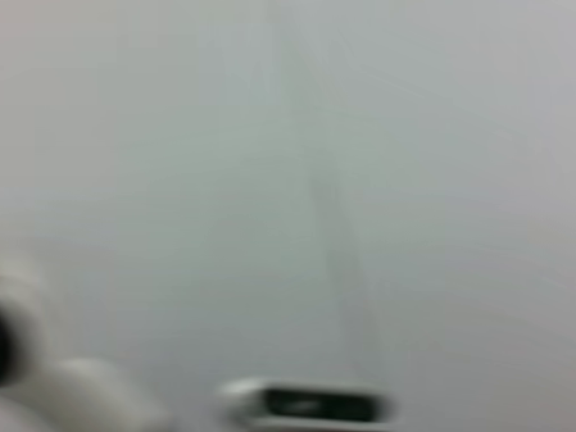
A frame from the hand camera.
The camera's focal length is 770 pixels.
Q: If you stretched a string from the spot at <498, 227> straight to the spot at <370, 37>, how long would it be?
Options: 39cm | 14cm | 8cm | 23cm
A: 23cm
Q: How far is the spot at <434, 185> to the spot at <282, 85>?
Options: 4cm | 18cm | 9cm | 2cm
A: 18cm
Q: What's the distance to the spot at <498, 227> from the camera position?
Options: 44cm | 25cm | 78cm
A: 78cm
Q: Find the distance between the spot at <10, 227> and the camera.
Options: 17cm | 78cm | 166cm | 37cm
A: 78cm
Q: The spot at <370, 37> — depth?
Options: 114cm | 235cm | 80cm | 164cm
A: 80cm
